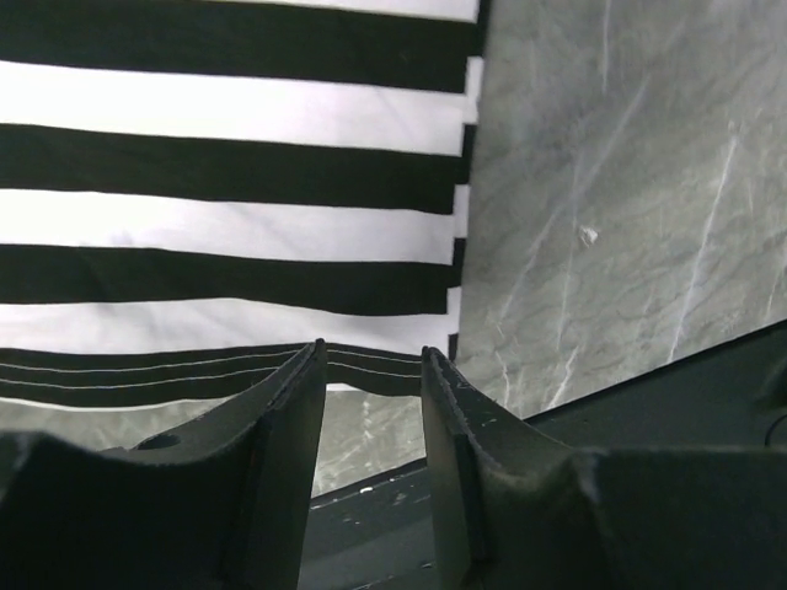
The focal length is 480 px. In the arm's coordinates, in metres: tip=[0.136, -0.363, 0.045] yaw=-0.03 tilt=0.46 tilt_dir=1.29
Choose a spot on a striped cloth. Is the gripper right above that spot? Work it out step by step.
Striped cloth: at (234, 178)
Going straight down, the gripper lands at: (366, 309)
Error right in the picture ≈ -0.041 m
Error up in the picture ≈ 0.049 m
Picture right, in the arm's axes = (cos(yaw), sin(yaw)) = (cos(-0.03), sin(-0.03)) = (1.000, -0.030)
Picture up, in the arm's axes = (-sin(yaw), cos(yaw)) = (0.030, 1.000)
Move = error right * picture right + error up * picture up = -0.041 * (1.000, -0.030) + 0.049 * (0.030, 1.000) = (-0.040, 0.050) m
Target = tip + move = (0.136, -0.363) + (-0.040, 0.050) = (0.096, -0.313) m
Length of the move = sqrt((-0.040)^2 + 0.050^2) = 0.064 m
Lined up (within 0.02 m)? 0.064 >= 0.02, so no
